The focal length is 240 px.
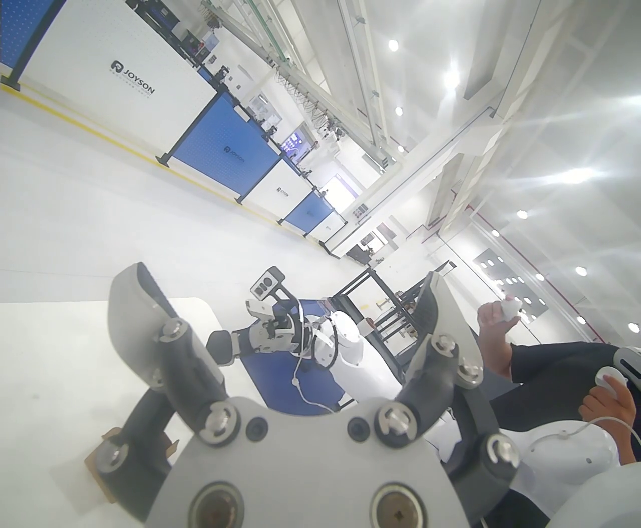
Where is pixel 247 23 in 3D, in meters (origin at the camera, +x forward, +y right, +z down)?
(4.320, -1.234, -4.637)

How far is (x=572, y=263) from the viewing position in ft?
14.440

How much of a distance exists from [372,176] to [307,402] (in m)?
6.298

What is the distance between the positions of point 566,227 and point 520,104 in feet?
8.096

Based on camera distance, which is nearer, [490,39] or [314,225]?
[490,39]

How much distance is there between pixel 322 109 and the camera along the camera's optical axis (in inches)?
219.94

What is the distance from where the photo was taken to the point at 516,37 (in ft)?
7.940

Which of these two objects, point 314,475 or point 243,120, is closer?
point 314,475

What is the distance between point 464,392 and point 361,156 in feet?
22.720

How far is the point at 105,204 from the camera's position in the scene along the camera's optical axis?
1.710m

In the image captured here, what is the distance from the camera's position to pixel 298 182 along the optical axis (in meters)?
4.552

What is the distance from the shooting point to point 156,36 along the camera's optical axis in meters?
2.013

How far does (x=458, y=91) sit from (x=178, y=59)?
12.349ft

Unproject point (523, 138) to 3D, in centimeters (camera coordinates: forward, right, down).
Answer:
(349.0, 329.7, -195.9)

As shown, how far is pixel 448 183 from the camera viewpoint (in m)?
5.836

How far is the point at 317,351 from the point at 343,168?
21.687 feet

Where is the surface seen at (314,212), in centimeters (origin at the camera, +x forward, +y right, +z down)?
(550.6, 7.5, -117.9)

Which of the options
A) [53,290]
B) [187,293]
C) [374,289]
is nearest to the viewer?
[53,290]

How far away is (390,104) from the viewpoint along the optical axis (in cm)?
493.3

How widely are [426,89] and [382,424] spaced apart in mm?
5219

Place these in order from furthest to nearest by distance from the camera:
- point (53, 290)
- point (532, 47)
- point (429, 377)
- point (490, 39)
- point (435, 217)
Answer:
1. point (435, 217)
2. point (490, 39)
3. point (532, 47)
4. point (53, 290)
5. point (429, 377)

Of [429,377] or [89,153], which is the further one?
[89,153]

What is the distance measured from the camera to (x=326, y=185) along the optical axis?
20.778 feet
